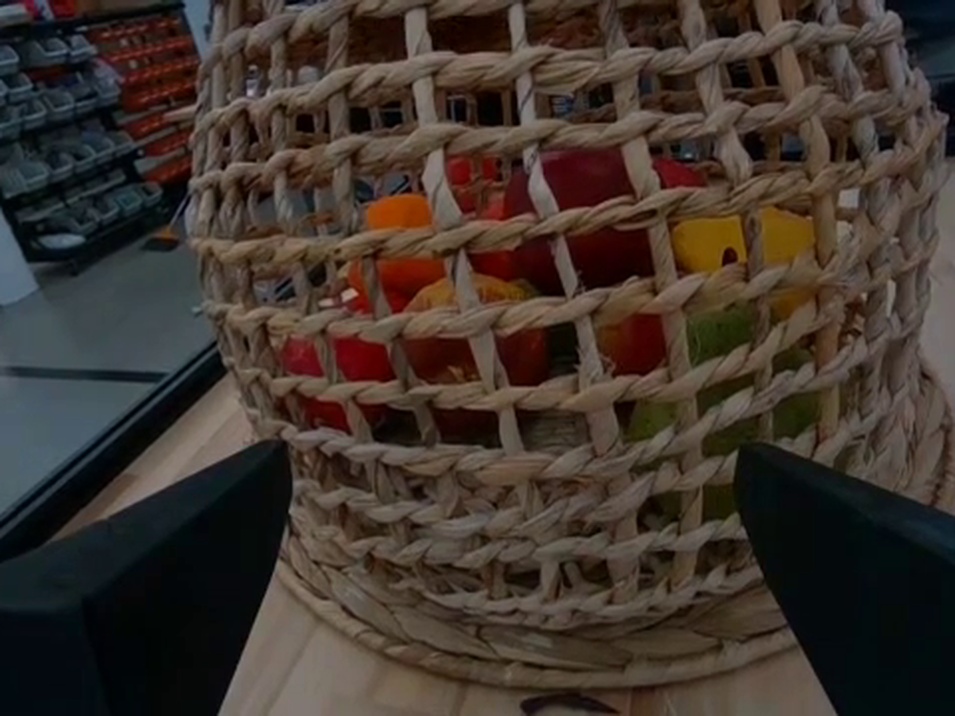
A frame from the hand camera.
Q: Are the gripper fingertips closer than 0.2 meters to the basket near <518, 547>?
A: Yes
B: No
A: A
